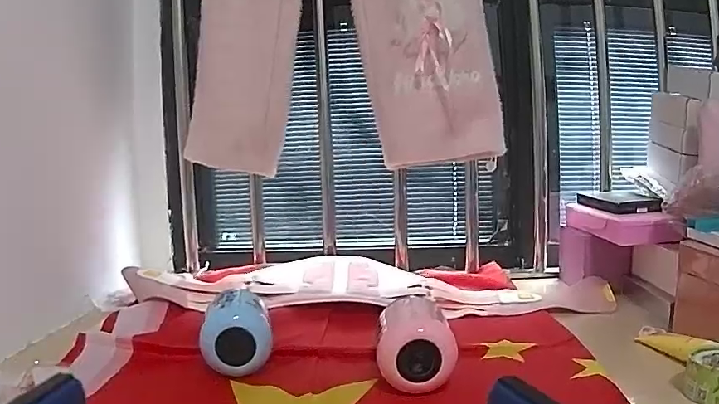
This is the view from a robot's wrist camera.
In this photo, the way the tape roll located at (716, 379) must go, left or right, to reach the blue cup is left.
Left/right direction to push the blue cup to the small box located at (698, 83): right.
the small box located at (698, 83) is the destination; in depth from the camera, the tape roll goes farther
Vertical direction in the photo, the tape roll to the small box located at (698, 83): up.
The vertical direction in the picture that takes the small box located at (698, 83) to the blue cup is down.
